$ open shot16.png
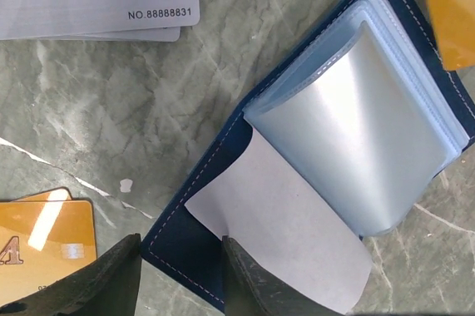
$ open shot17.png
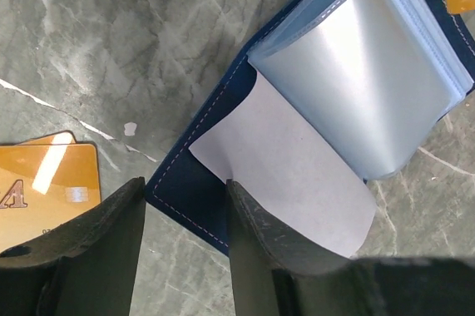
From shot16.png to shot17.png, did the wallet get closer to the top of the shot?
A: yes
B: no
A
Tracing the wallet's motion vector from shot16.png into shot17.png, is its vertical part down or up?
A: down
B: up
B
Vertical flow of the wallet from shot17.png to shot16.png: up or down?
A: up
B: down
B
